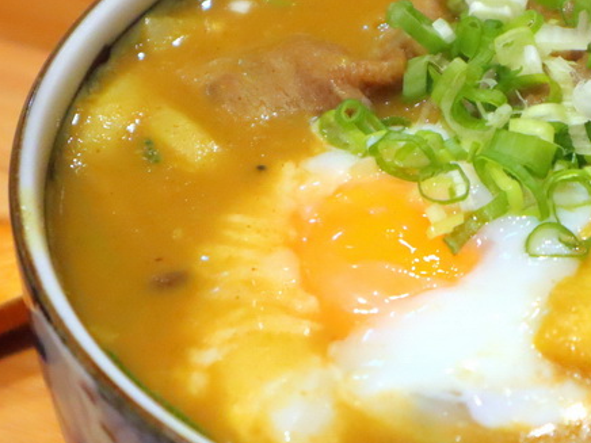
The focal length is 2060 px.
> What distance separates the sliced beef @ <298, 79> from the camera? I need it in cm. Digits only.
36.3
